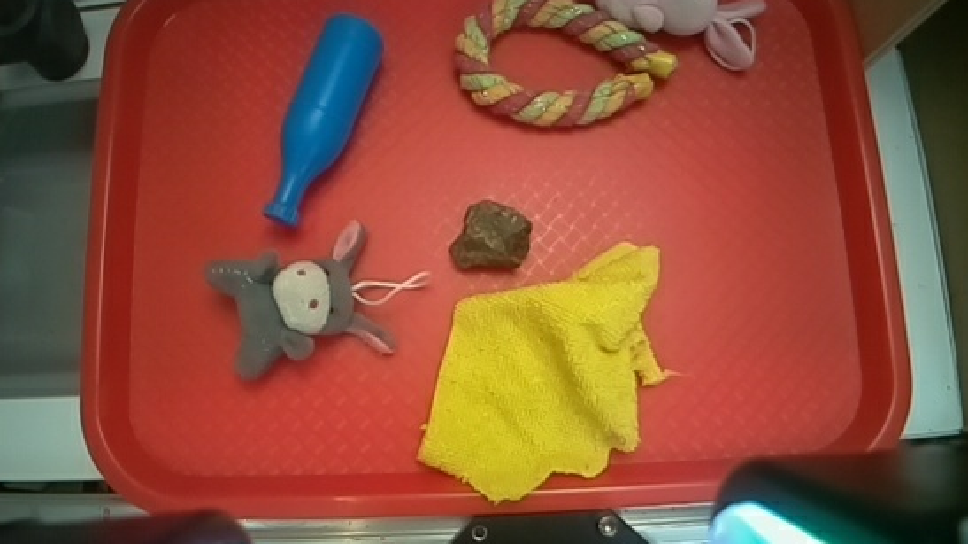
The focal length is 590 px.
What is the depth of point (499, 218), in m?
0.27
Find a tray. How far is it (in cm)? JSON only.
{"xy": [790, 199], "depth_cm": 28.9}
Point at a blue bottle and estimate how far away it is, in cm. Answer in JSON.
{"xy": [324, 116], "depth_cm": 26.5}
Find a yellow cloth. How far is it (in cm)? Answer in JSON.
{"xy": [544, 371], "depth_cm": 26.7}
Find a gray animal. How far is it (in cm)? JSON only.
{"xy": [299, 305], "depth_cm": 24.9}
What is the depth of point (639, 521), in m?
0.27
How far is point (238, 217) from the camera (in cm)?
28.8
